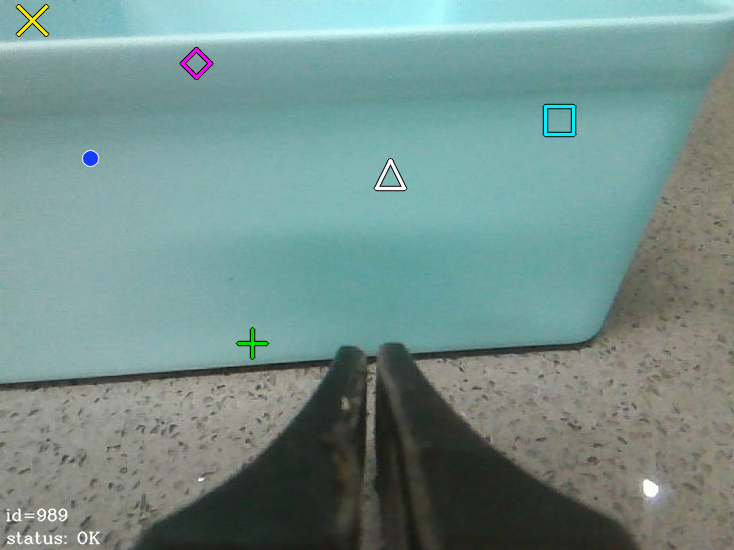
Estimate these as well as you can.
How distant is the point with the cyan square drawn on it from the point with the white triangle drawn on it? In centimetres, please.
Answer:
4.0
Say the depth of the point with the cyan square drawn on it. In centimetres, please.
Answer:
12.8
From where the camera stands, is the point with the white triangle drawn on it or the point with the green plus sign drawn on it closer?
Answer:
point with the white triangle drawn on it
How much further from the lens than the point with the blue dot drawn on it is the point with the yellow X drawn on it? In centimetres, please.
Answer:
15.1
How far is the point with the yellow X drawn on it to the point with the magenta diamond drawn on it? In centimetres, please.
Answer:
22.0
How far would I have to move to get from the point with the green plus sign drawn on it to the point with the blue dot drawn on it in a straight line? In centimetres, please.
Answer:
6.9
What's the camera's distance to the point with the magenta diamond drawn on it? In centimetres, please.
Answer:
11.4
